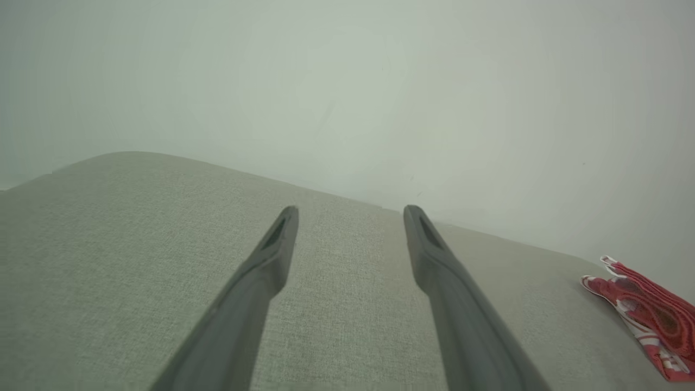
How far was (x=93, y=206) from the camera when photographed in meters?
0.278

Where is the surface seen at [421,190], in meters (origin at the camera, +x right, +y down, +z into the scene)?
(0.185, -0.039, 0.663)

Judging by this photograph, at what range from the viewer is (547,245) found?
74.8 centimetres

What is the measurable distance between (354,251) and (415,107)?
1.302 feet

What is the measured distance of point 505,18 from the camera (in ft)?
1.658

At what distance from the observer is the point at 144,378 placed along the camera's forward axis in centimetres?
16.1

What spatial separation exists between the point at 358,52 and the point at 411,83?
129 mm

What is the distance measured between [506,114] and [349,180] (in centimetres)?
39.0

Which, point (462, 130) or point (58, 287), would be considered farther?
point (462, 130)

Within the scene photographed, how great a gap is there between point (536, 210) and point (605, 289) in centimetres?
33.4

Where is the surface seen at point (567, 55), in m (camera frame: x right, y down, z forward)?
(0.465, -0.320, 0.533)

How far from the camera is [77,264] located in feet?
0.696

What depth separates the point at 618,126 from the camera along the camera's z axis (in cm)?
60.4

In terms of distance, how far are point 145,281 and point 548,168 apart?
0.820m

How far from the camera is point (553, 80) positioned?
55.8 centimetres

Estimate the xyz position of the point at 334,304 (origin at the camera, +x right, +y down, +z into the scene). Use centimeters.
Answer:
(-1.3, 9.4, 24.9)

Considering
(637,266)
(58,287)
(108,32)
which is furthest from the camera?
(637,266)

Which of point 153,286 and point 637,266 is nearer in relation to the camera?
point 153,286

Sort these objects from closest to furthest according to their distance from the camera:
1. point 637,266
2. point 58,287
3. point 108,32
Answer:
point 58,287 → point 108,32 → point 637,266

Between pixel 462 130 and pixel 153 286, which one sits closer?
pixel 153 286

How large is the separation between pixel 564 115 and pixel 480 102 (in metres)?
0.211

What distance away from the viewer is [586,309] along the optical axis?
370 mm

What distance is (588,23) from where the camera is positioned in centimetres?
49.8
